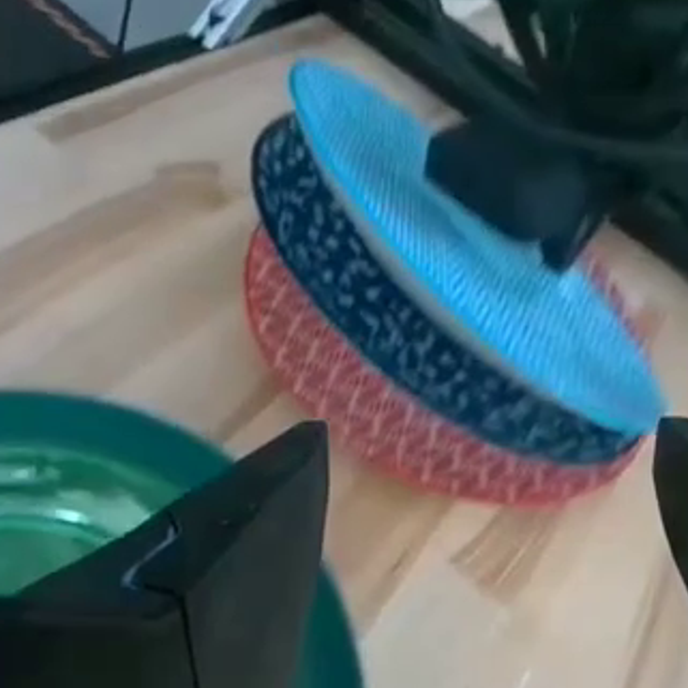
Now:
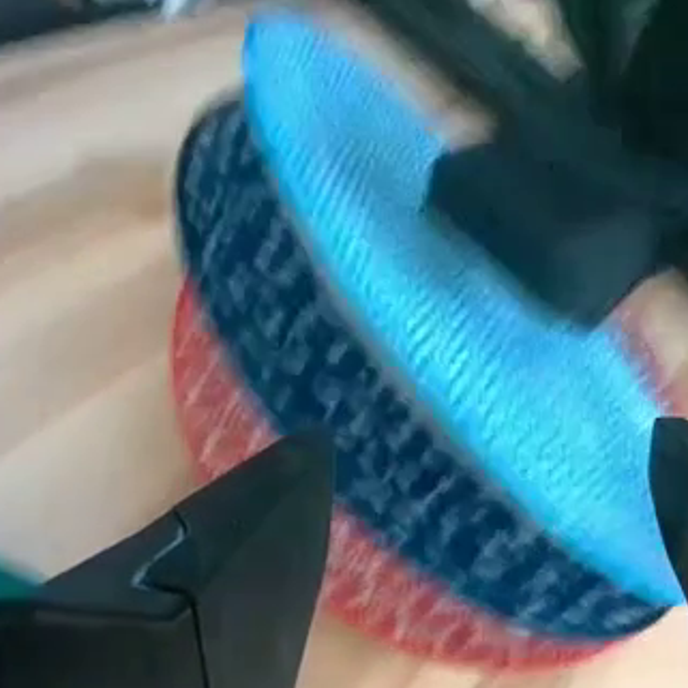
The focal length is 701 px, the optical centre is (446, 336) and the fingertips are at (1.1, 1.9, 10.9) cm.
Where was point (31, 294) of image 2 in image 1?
[139, 261]
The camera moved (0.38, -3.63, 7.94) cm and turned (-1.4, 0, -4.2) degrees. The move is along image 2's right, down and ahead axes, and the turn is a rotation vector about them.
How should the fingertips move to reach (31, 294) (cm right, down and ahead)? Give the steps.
Same point in image 1: (139, 261)
Lens distortion: small
Without the rotation = (139, 261) rotated by (1.4, 0, 4.2) degrees = (145, 221)
Shift in x = 145 - 31 = 114 px
Pixels from centre = 145 - 446 = -301 px
Depth = (focal length * move right - pixels from centre * move ahead) / shift = (701 * 0.38 - (-301) * 7.94) / 114 = (266.38 - (-2389.94)) / 114 = 2656.32 / 114 = 23.3 cm
Right of the camera = (x - centre x) * depth / focal length = (31 - 446) * 23.3 / 701 = -13.8 cm
Down from the camera = (y - centre y) * depth / focal length = (294 - 336) * 23.3 / 701 = -1.4 cm
Offset = (right, down, depth) - fingertips = (-13.8, -1.4, 23.3) - (1.1, 1.9, 10.9) = (-14.9, -3.3, 12.4) cm
Would closing now pinch that exact spot? no
